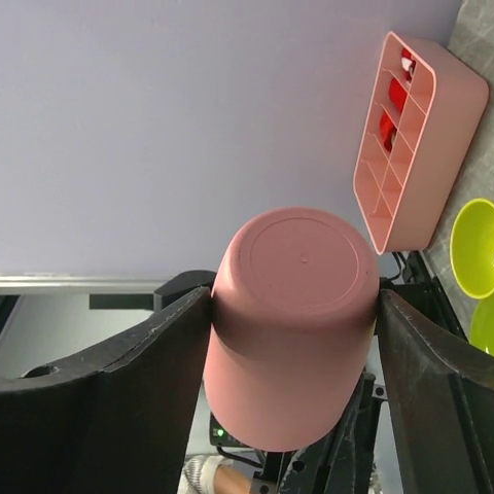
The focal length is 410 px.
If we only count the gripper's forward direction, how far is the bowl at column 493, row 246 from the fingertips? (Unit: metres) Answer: 0.223 m
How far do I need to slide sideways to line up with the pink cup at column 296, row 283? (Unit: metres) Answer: Right: 0.002 m
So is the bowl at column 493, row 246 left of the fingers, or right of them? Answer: Right
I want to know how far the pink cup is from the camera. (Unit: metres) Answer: 0.127 m
